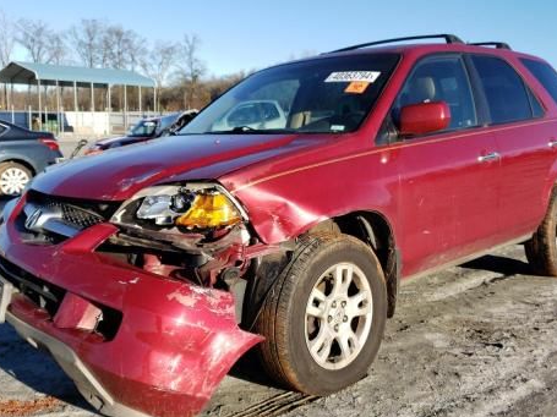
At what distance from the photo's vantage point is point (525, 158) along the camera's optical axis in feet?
13.9

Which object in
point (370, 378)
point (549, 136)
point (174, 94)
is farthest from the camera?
point (174, 94)

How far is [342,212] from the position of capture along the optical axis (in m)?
2.95

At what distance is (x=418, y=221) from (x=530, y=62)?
89.3 inches

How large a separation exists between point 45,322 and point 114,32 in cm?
5928

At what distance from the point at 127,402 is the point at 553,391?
6.48 feet

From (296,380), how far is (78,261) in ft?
3.52

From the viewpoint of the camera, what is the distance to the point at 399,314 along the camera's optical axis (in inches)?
165

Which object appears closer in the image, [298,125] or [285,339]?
[285,339]

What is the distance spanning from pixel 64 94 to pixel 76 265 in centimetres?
5529

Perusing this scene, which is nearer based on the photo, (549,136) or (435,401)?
(435,401)

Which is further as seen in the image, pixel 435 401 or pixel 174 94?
pixel 174 94

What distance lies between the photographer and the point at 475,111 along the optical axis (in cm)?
400

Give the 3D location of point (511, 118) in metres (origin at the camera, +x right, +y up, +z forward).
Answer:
(1.65, 0.64, 4.30)

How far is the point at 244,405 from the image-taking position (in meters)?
2.93

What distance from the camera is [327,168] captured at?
296cm

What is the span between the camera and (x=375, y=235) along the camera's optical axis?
3287 mm

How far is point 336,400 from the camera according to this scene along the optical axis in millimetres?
2942

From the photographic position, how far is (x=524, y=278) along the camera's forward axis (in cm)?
500

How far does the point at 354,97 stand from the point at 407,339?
4.87ft

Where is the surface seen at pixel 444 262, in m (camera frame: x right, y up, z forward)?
(1.03, -0.33, 3.77)

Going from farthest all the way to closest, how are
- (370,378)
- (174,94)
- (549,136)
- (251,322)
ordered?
1. (174,94)
2. (549,136)
3. (370,378)
4. (251,322)

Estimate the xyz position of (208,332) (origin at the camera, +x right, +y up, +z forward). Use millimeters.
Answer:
(-266, -474, 2400)
